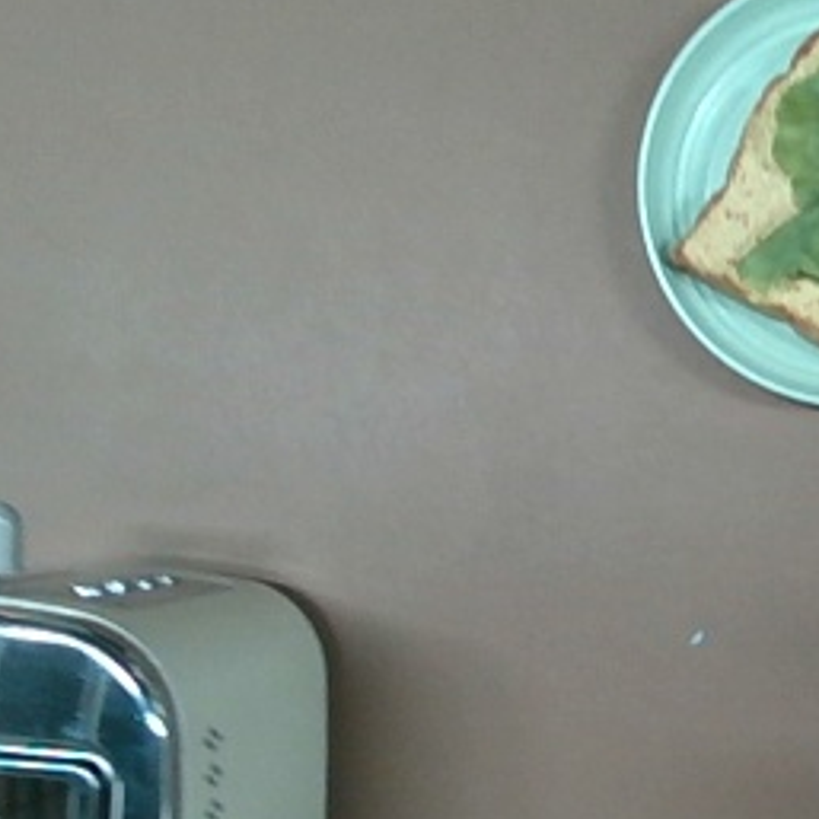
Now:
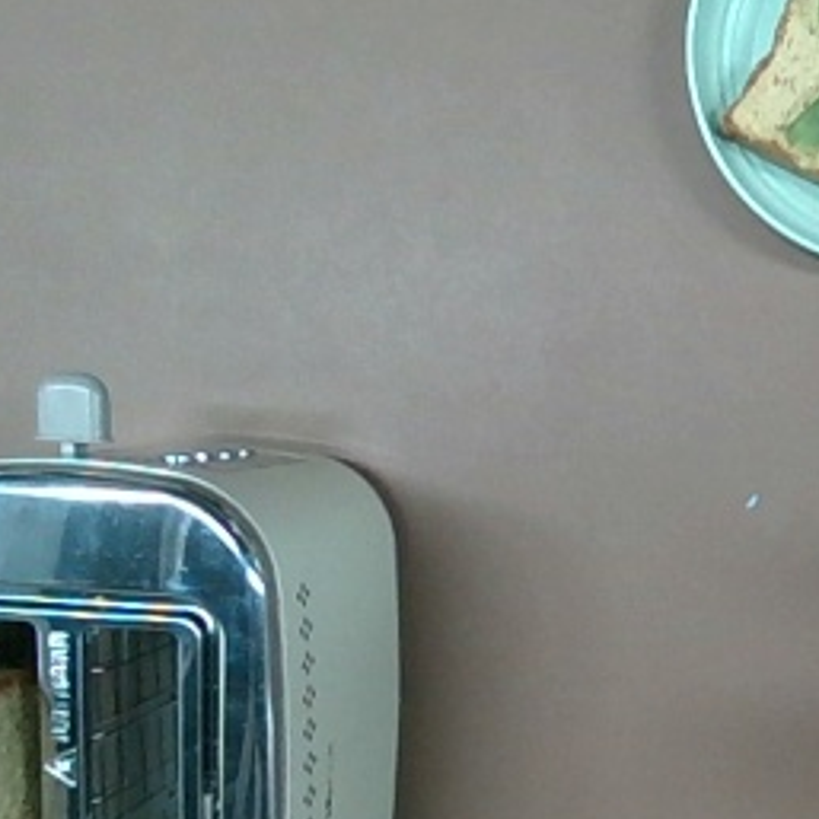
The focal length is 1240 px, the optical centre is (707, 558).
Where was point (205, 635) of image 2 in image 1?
[100, 784]
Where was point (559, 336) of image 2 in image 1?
[503, 463]
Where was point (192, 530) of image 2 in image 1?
[92, 674]
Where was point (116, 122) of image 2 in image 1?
[59, 236]
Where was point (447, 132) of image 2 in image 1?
[396, 255]
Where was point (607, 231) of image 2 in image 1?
[555, 358]
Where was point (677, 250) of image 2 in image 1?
[626, 379]
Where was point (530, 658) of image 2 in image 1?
[463, 793]
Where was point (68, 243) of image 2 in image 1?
[4, 356]
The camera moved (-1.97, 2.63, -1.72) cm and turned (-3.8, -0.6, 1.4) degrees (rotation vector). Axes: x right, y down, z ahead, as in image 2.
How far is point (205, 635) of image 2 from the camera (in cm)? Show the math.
Same point in image 1: (100, 784)
Lens distortion: small
Corrected for the turn = (100, 784) rotated by (3.8, 0.6, -1.4) degrees = (127, 713)
Disparity in x = 127 - 205 = -78 px
Pixels from centre = 127 - 707 = -580 px
Depth = (focal length * move right - pixels from centre * move ahead) / disparity = (1240 * (-1.97) - (-580) * (-1.72)) / (-78) = (-2442.8 - 997.6) / (-78) = -3440.4 / (-78) = 44.1 cm
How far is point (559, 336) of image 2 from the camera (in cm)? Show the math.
Same point in image 1: (503, 463)
Lens distortion: small
Corrected for the turn = (503, 463) rotated by (3.8, 0.6, -1.4) degrees = (512, 385)
Disparity in y = 385 - 336 = 49 px
Pixels from centre = 385 - 558 = -173 px
Depth = (focal length * move down - pixels from centre * move ahead) / disparity = (1240 * 2.63 - (-173) * (-1.72)) / 49 = (3261.2 - 297.56) / 49 = 2963.64 / 49 = 60.5 cm
